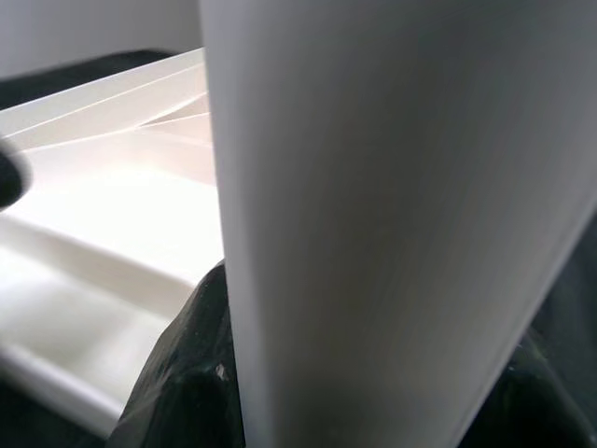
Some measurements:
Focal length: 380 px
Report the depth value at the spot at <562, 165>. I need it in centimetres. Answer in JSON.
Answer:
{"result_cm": 5.2}
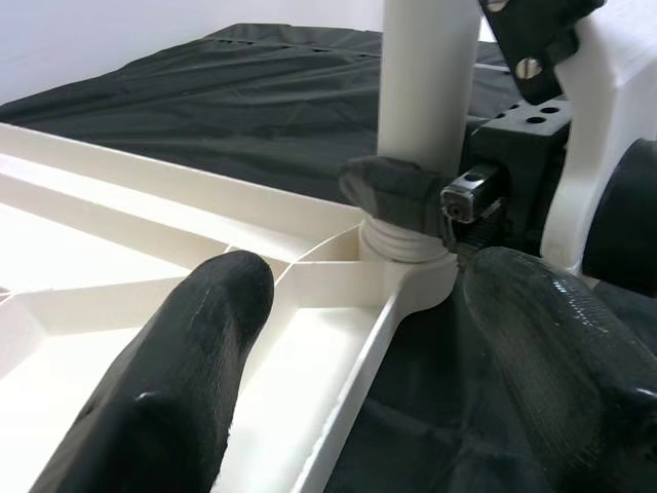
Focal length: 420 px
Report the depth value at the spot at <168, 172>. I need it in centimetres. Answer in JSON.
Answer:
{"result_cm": 24.8}
